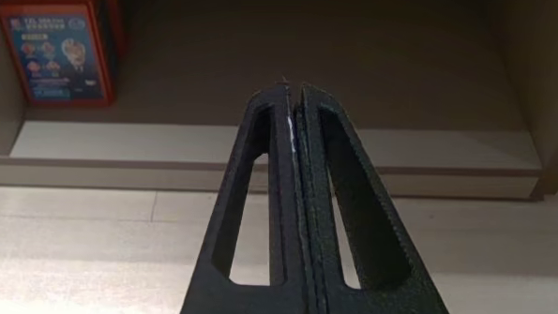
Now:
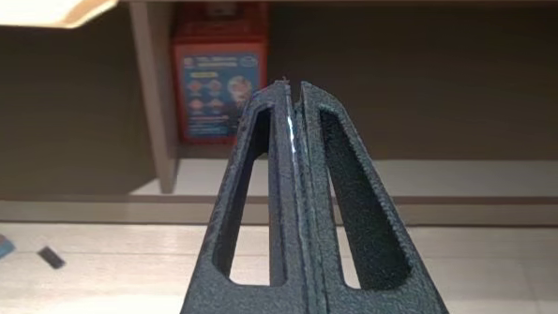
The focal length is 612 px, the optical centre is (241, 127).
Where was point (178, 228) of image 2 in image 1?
[21, 190]
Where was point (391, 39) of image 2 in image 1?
[266, 1]
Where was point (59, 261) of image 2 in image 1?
out of view
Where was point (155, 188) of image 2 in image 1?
out of view
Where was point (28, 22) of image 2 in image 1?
out of view
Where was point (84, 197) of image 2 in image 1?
out of view
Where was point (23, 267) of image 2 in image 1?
out of view
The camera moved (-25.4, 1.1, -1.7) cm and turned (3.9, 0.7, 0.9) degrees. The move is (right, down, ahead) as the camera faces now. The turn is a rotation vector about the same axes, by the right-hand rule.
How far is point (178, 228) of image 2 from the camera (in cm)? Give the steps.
Same point in image 1: (21, 190)
Lens distortion: small
With the camera's turn undone = (21, 190) rotated by (-3.9, -0.7, -0.9) degrees = (12, 236)
Shift in x = 12 − 178 = -166 px
Pixels from centre = 12 − 241 = -229 px
Depth = (focal length × move right − pixels from centre × move ahead) / shift = (612 × (-25.4) − (-229) × (-1.7)) / (-166) = (-15544.8 − 389.3) / (-166) = -15934.1 / (-166) = 96.0 cm
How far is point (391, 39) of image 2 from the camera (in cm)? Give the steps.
Same point in image 1: (266, 1)
Lens distortion: small
With the camera's turn undone = (266, 1) rotated by (-3.9, -0.7, -0.9) degrees = (257, 44)
Shift in x = 257 − 391 = -134 px
Pixels from centre = 257 − 241 = 16 px
Depth = (focal length × move right − pixels from centre × move ahead) / shift = (612 × (-25.4) − 16 × (-1.7)) / (-134) = (-15544.8 − (-27.2)) / (-134) = -15517.6 / (-134) = 115.8 cm
